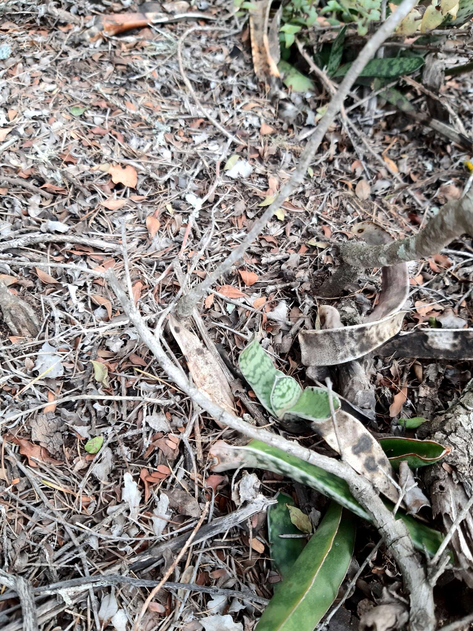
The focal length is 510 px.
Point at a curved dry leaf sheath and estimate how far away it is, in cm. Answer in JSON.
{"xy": [347, 340], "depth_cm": 67.3}
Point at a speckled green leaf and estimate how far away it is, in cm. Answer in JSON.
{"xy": [314, 481], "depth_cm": 58.2}
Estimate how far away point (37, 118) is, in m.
0.815
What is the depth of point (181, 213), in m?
0.798
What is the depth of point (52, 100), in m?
0.839
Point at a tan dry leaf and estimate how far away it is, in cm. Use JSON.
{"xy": [204, 366], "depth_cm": 68.9}
